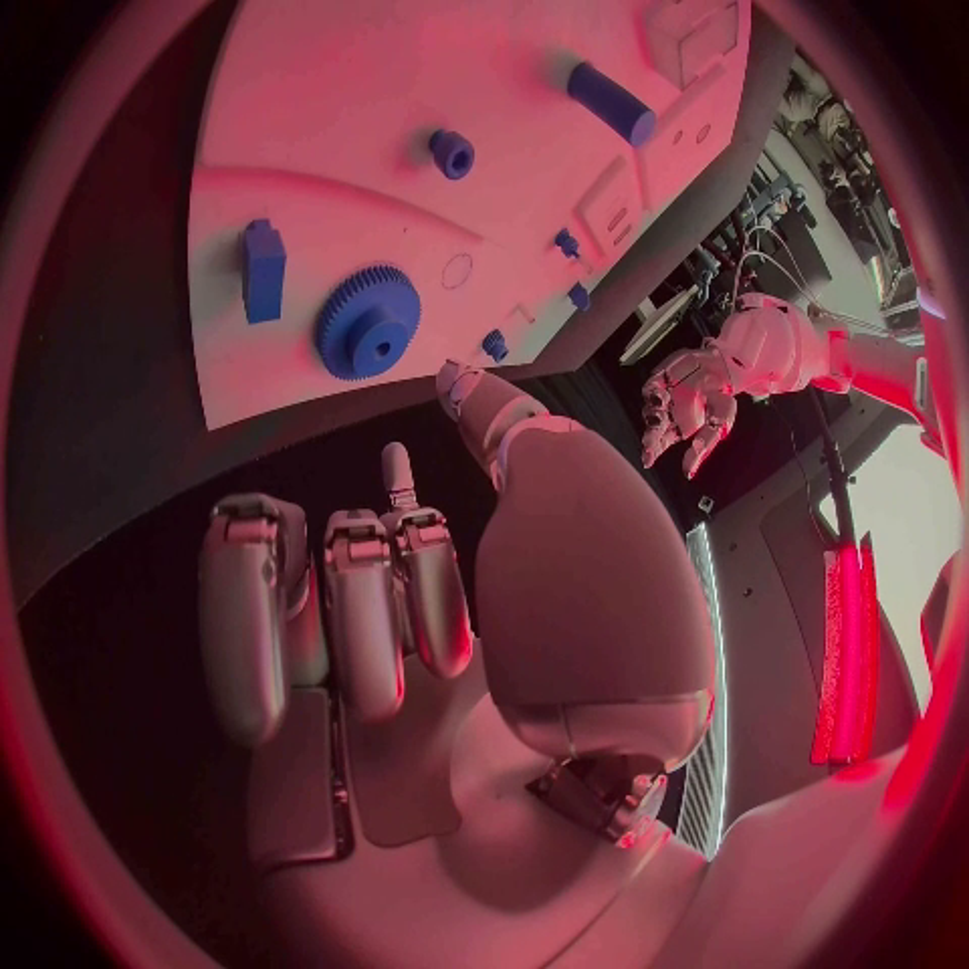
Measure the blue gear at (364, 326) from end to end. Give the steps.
Actual size ≈ 5.6 cm
Endpoints: (327, 364), (408, 283)
Apparent size = sqrt((408 - 327)^2 + (364 - 283)^2) = 115 px
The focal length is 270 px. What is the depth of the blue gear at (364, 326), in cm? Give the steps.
Distance = focal length * actual size / apparent size = 270 * 5.6 / 115 = 13.1 cm
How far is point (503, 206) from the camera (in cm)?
12.6
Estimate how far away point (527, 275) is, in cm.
20.7
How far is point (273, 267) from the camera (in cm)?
6.2
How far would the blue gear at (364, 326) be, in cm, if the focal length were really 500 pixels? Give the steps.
Distance = focal length * actual size / apparent size = 500 * 5.6 / 115 = 24.3 cm
